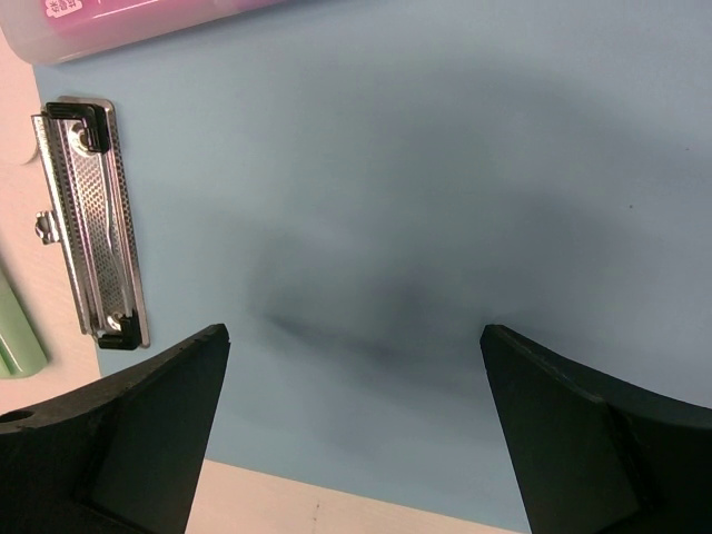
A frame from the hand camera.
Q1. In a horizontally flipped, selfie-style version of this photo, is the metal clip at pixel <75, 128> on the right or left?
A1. Right

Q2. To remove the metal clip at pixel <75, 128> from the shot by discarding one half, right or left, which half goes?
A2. Left

